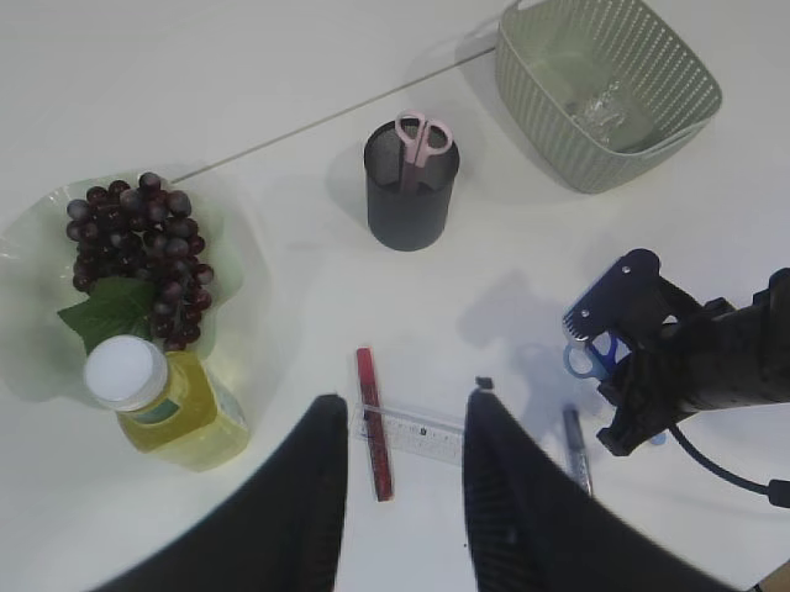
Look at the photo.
**Question:** Suppose both were swapped for identical balls at the same spots. Which ball would appear larger, the cap @ (125, 373) or the pink scissors? Answer in JSON.
**Answer:** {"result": "the cap"}

**Question:** To slide the pink scissors toward the cap @ (125, 373), which way should I push it, left or right, from the camera's view? Answer in JSON.
**Answer:** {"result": "left"}

**Question:** If the cap @ (125, 373) and the pink scissors were packed into a tray keeping their left-to-right order from the photo, which end would the cap @ (125, 373) go in, left or right? Answer in JSON.
**Answer:** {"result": "left"}

**Question:** Which of the cap @ (125, 373) or the pink scissors could the wrist camera touch with a longer straight move? Answer in JSON.
**Answer:** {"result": "the pink scissors"}

